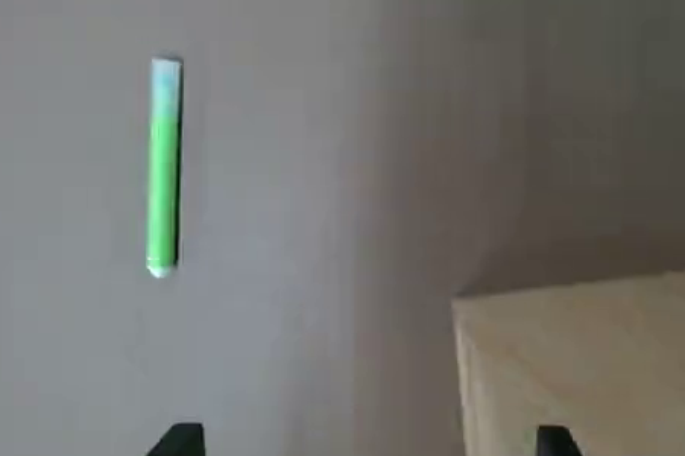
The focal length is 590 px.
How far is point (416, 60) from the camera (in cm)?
35.8
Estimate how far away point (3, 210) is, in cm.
36.5
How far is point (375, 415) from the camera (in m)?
0.404
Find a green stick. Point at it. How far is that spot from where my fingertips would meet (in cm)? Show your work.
Where the fingertips would meet: at (373, 435), depth ≈ 15.6 cm
Green stick: at (167, 72), depth ≈ 35.3 cm
Forward = object depth − fingertip depth = 35.3 − 15.6 = 19.7 cm
Right of the fingertips ≈ -13.4 cm
Down from the fingertips ≈ -15.4 cm
Straight-line distance = √(forward² + right² + down²) = √(19.7² + (-13.4)² + (-15.4)²) = 28.4 cm
